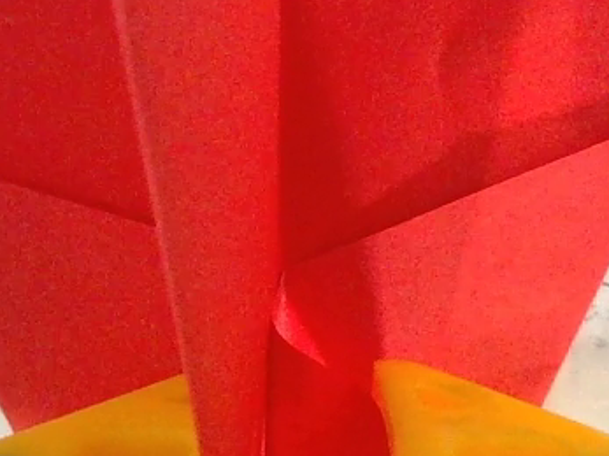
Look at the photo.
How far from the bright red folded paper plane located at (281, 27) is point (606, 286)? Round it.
0.05 meters.
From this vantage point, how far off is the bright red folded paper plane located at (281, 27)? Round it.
0.09 meters.
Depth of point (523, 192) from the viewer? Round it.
0.09 meters.
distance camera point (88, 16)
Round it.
0.09 meters.
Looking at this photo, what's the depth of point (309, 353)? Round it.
0.09 meters.
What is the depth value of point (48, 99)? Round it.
0.09 meters.
